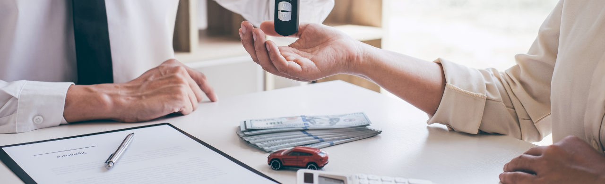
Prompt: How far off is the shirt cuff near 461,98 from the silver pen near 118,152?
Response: 54.3 cm.

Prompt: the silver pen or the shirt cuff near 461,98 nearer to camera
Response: The silver pen.

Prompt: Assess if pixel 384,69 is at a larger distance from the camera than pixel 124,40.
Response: No.

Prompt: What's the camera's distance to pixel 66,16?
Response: 97.5 cm.

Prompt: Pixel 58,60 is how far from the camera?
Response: 98.6 cm.

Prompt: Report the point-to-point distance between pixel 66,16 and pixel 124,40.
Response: 12.3 cm.

